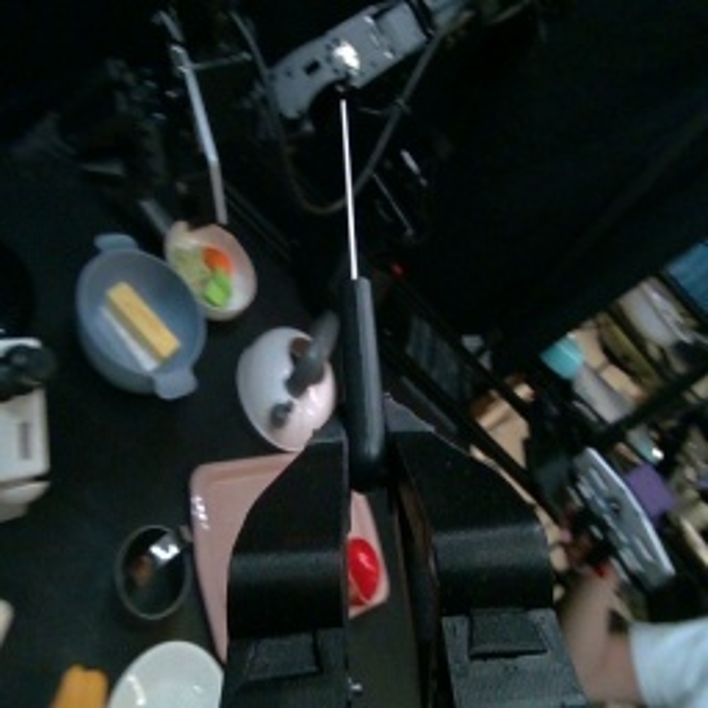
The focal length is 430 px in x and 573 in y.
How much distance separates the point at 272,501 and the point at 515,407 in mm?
983

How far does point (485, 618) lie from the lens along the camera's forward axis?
71 mm

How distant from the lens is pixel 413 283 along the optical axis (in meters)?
0.909

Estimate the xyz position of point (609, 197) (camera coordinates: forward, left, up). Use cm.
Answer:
(75.2, -46.3, 21.2)

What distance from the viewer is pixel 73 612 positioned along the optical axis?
0.335 meters

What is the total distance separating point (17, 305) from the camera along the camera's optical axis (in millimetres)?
404

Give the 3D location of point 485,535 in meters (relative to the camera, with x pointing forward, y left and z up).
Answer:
(0.073, -0.024, -0.023)

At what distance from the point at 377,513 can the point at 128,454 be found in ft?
1.035

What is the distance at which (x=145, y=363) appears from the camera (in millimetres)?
440

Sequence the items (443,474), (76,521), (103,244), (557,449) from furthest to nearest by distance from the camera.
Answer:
(557,449)
(103,244)
(76,521)
(443,474)

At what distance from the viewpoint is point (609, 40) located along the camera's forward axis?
2.091ft

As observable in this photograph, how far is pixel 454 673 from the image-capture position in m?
0.067

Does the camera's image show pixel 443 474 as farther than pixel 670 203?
No

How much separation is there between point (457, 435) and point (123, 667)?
0.603m

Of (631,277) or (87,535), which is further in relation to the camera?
(631,277)

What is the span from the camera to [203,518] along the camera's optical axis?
0.425 meters

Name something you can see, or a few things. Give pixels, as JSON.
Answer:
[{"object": "thin blade", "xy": [349, 194]}]

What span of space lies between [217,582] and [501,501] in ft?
1.264
